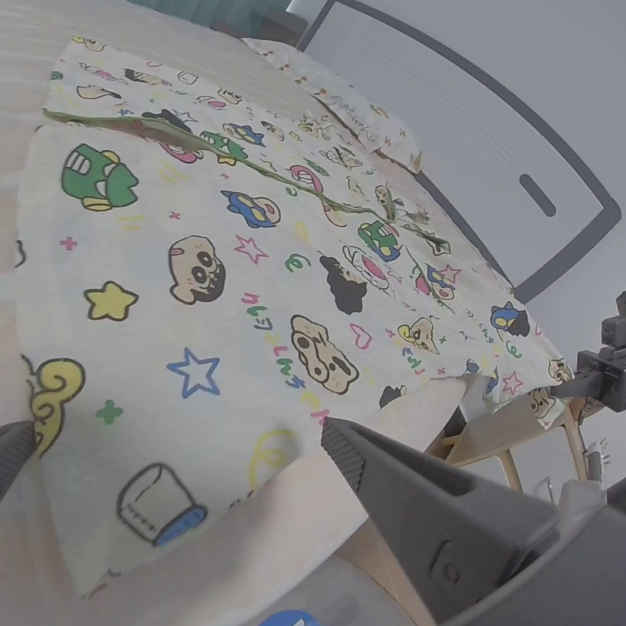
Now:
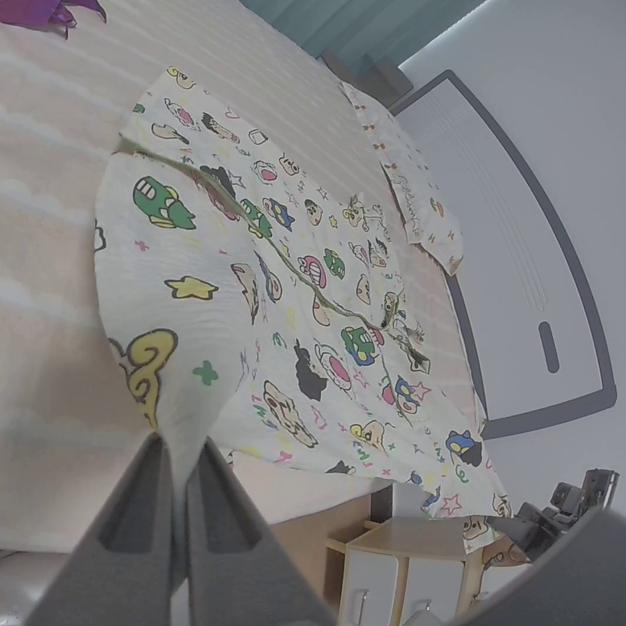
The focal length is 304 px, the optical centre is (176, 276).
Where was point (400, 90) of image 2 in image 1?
[297, 29]
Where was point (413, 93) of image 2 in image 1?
[310, 26]
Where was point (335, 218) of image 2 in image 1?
[295, 133]
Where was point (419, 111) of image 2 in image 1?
[323, 40]
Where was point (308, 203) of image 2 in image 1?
[264, 124]
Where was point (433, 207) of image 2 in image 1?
[376, 112]
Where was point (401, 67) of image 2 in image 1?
[289, 10]
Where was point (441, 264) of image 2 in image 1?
[405, 165]
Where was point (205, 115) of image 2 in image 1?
[127, 70]
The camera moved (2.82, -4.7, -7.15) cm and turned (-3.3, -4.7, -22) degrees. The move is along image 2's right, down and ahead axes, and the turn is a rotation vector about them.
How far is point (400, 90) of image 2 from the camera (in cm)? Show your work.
Same point in image 1: (297, 29)
Lens distortion: too large to triangulate
Depth ≈ 115.6 cm
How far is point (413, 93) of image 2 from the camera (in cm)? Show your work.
Same point in image 1: (310, 26)
Lens distortion: too large to triangulate
Depth ≈ 111.5 cm
